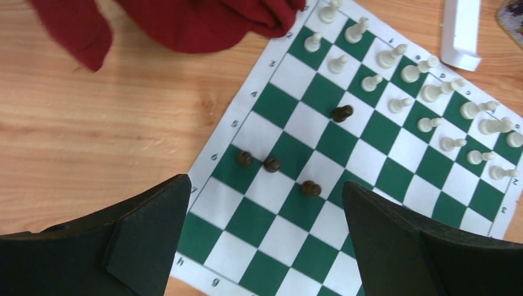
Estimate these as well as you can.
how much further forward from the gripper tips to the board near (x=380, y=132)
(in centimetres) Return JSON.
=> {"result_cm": 11.7}
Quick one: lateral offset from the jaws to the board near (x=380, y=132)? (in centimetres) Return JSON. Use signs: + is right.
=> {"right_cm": 12.1}
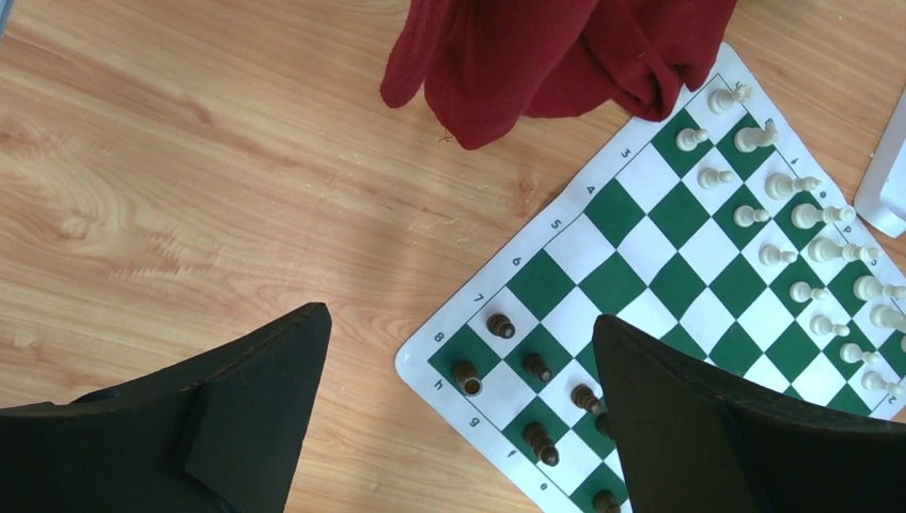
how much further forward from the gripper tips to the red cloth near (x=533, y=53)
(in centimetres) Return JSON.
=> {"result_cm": 6.0}
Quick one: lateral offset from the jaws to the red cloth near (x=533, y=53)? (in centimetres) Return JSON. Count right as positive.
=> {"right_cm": 2.2}
